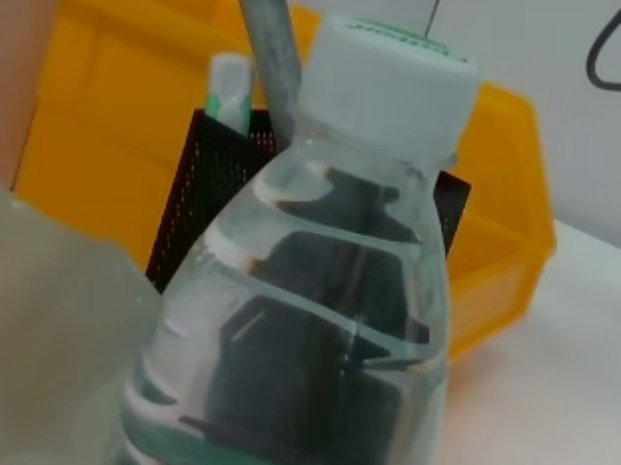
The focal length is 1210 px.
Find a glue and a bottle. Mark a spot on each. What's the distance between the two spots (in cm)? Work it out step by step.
Glue: pixel (228, 86), depth ≈ 40.5 cm
Bottle: pixel (320, 318), depth ≈ 21.3 cm
Offset in the image plane ≈ 5.5 cm
Depth offset = 40.5 - 21.3 = 19.2 cm
Straight-line distance = sqrt(offset in the image plane^2 + depth offset^2) = sqrt(5.5^2 + 19.2^2) = 20.0 cm
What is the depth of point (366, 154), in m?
0.219
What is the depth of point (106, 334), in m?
0.381
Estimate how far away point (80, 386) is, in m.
0.373
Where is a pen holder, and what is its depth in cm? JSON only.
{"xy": [208, 178], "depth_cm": 40.2}
